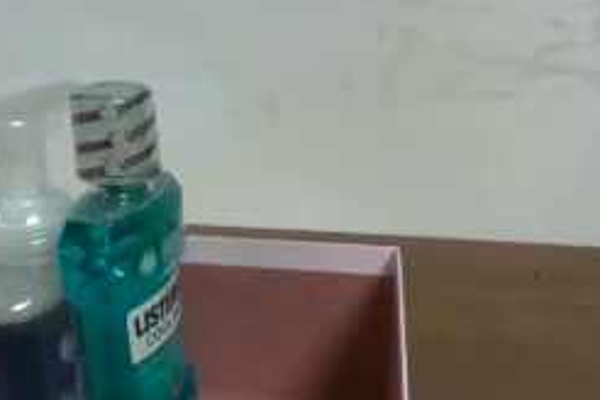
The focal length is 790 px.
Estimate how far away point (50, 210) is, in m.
0.314
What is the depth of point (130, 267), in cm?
30.6
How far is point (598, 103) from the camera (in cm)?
56.6
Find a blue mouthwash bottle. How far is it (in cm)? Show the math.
Location: (123, 237)
Edge pixels: (66, 295), (178, 286)
Apparent size = √((178 − 66)² + (295 − 286)²) = 112 px
True size ≈ 4.6 cm
Distance = focal length × true size ÷ apparent size = 790 × 4.6 ÷ 112 = 32.4 cm
